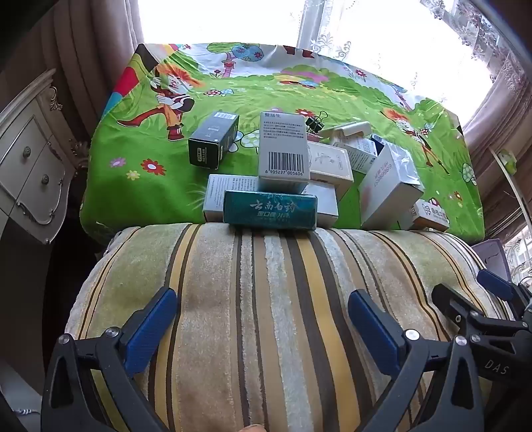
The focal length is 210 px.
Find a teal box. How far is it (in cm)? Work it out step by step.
Location: (269, 211)
Endpoints: (223, 207), (317, 213)
Size in pixels = sqrt((317 - 223)^2 + (213 - 207)^2) = 94 px
True size: about 7.1 cm
Depth = focal length * true size / size in pixels = 210 * 7.1 / 94 = 15.9 cm
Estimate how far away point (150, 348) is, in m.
0.073
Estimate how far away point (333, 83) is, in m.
0.465
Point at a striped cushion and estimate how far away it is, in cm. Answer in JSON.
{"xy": [266, 316], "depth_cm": 10.3}
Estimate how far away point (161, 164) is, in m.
0.241
